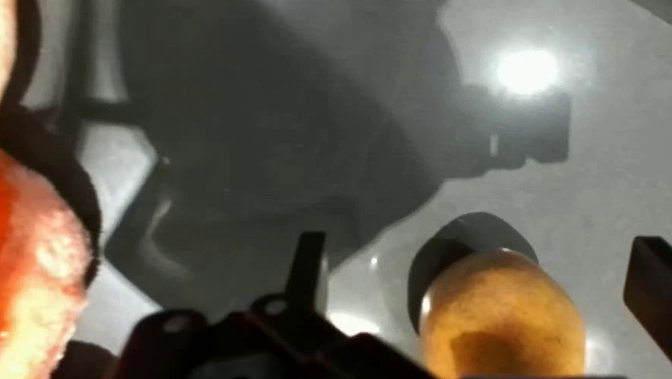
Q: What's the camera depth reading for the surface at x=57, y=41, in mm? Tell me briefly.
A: Somewhere near 203mm.
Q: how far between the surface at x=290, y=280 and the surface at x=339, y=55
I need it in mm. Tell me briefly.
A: Close to 122mm.
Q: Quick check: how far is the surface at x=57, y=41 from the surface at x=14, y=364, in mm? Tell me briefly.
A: It comes to 107mm.
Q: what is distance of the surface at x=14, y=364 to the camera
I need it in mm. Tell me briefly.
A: Around 174mm.
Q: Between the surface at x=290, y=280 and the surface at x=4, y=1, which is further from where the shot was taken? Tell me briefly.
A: That's the surface at x=4, y=1.
